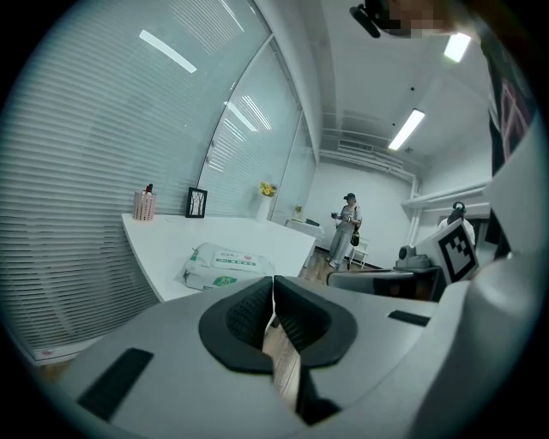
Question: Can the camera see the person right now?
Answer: yep

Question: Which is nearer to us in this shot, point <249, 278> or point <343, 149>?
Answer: point <249, 278>

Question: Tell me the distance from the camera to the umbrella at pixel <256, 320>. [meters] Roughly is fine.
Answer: I can't see the umbrella here.

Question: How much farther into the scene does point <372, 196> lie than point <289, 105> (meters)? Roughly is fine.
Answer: 1.8m

